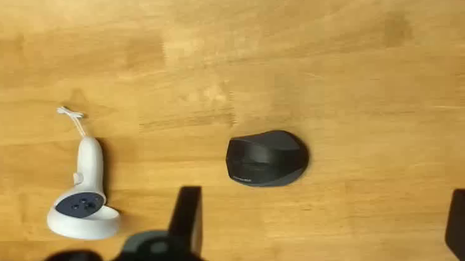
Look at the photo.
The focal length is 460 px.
The width across the black mouse works out to 6.7 cm.
The estimate for the length of the black mouse is 10.2 cm.
The depth of the black mouse is 55.3 cm.
